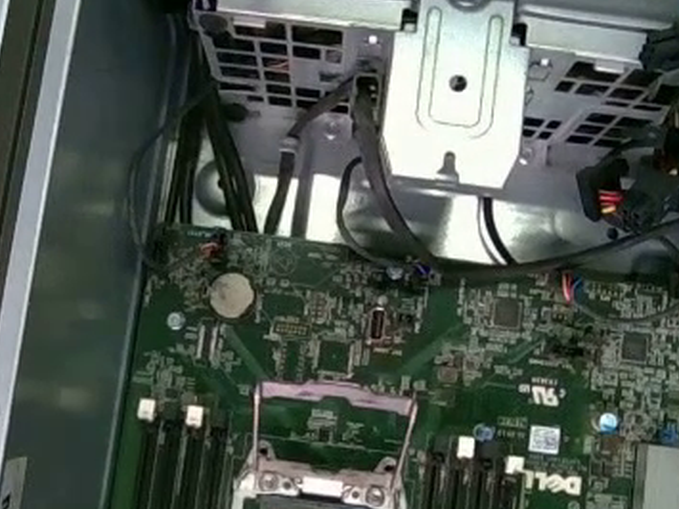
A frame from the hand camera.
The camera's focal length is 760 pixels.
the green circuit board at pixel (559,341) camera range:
33.9 cm
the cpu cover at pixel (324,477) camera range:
31.8 cm
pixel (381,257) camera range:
34.7 cm
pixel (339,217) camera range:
35.3 cm
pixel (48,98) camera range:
19.7 cm
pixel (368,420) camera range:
33.0 cm
